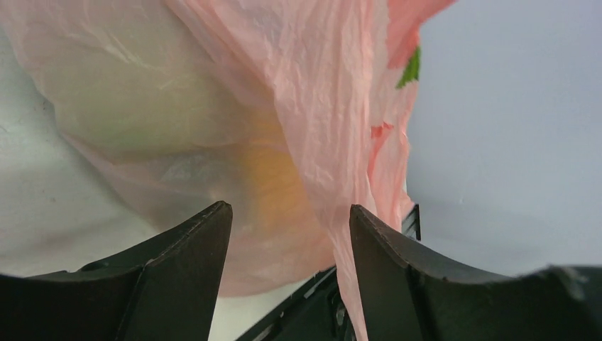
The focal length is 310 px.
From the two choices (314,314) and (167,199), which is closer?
(167,199)

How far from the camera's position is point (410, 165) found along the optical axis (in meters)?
0.717

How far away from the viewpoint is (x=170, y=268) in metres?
0.082

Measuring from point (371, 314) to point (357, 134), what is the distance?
0.265 feet

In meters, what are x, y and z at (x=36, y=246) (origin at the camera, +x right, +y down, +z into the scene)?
(-0.153, 0.042, 0.177)

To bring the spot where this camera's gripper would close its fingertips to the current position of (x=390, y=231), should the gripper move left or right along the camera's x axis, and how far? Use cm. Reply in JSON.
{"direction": "right", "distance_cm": 3.6}

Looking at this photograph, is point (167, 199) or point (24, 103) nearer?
point (24, 103)

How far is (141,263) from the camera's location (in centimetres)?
7.5

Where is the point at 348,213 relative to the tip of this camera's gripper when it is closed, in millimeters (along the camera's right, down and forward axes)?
(30, 3, 9)

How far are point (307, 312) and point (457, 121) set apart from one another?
500 millimetres

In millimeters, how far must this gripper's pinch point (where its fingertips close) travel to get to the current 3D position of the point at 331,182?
25

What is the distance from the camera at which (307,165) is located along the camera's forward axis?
147mm

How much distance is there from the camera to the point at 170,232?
0.102 m

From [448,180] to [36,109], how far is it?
69.7cm

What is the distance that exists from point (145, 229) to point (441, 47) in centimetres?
64.8

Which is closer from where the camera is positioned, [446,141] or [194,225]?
[194,225]

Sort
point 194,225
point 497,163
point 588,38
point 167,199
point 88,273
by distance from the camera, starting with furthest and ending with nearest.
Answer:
point 497,163, point 588,38, point 167,199, point 194,225, point 88,273

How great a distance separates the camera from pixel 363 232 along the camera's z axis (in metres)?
0.113

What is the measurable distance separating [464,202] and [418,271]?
68.8 cm

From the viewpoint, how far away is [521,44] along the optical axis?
0.555 metres

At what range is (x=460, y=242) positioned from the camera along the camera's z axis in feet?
2.270

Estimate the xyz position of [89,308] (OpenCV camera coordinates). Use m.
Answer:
(-0.036, 0.023, 0.052)

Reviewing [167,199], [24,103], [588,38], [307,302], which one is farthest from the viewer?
[588,38]

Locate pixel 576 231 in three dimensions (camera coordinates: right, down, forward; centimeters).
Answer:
(51.6, 10.6, 56.4)

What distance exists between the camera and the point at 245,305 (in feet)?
1.009

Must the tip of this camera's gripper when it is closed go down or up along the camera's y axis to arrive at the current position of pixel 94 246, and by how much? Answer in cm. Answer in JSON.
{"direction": "down", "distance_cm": 3.0}

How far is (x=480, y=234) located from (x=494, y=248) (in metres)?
0.037
